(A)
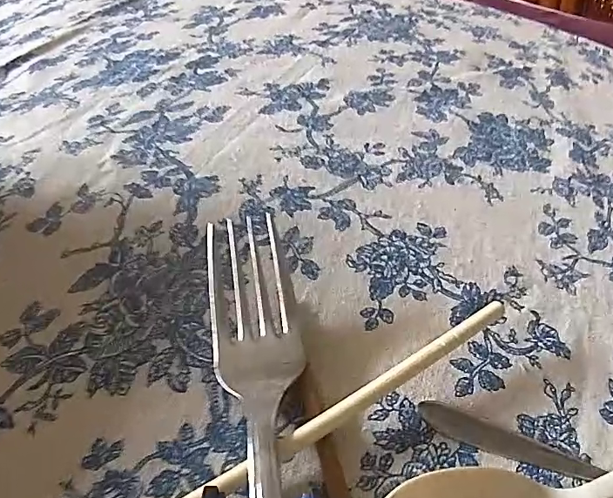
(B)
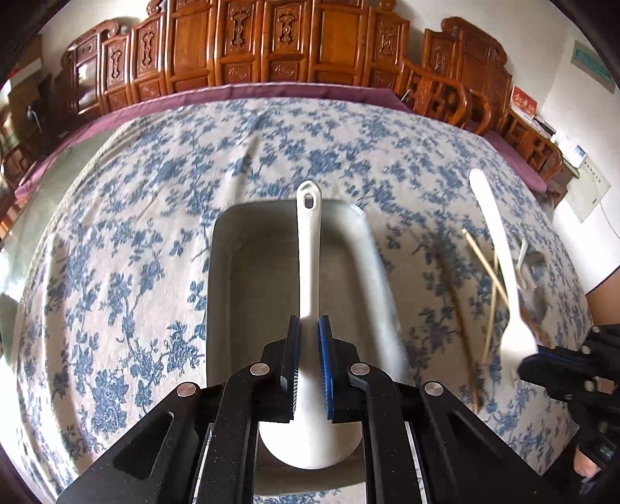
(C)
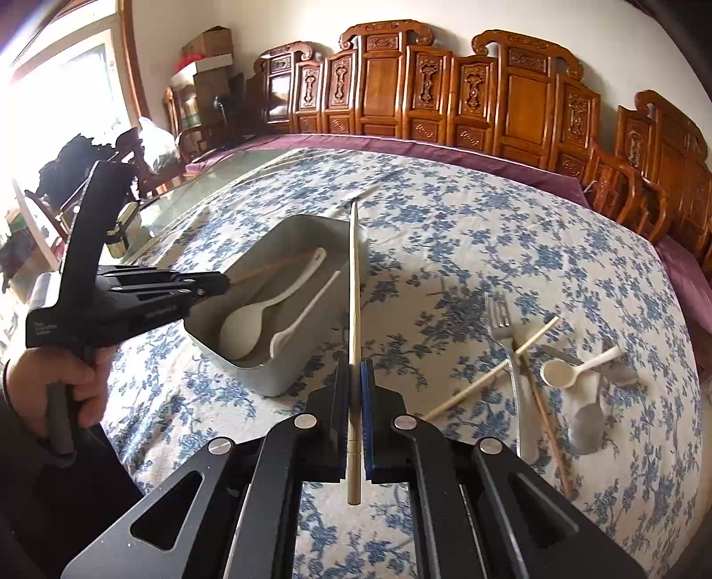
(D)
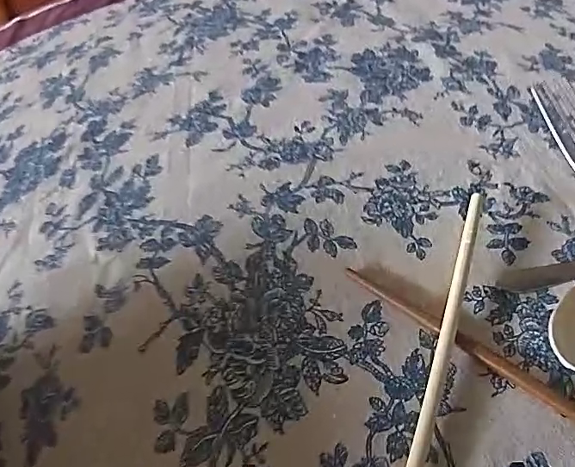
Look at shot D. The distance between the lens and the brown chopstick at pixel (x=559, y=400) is 0.153 metres.
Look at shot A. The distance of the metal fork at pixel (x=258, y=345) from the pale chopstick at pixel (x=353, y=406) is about 0.035 metres.
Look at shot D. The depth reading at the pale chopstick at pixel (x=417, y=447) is 0.151 metres.
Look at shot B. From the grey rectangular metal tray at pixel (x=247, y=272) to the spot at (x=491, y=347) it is 0.266 metres.
